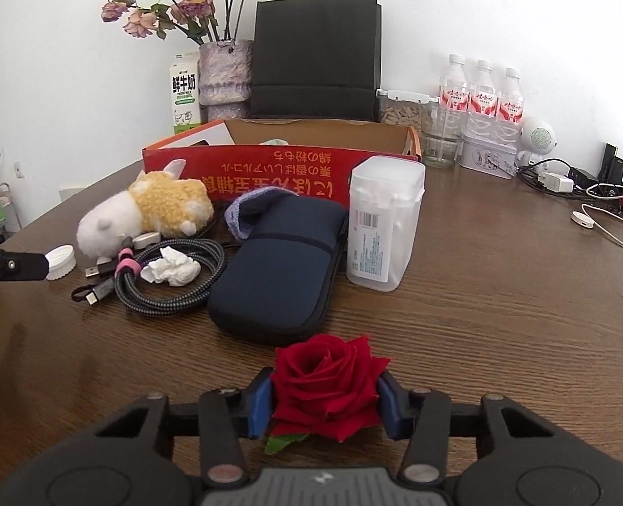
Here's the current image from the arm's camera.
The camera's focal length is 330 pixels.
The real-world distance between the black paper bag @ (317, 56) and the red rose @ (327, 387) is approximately 63cm.
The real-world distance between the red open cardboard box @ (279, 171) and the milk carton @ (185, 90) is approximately 53cm.
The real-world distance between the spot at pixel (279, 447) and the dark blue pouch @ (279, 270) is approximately 11cm.
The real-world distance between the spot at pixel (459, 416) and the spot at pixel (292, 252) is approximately 15cm.
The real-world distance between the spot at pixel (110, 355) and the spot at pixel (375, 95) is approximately 60cm.
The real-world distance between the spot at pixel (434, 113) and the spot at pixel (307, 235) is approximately 47cm.
